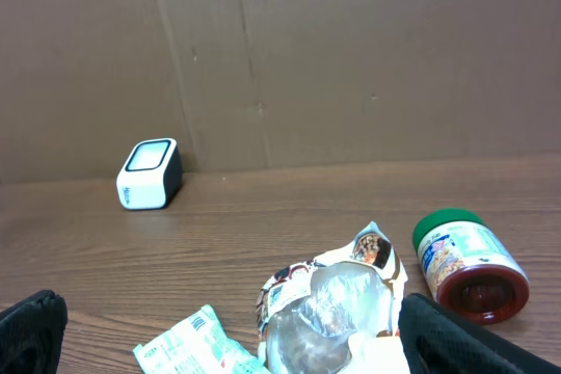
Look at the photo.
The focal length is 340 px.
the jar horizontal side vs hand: right
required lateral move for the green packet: left
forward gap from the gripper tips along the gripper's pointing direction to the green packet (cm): 12.6
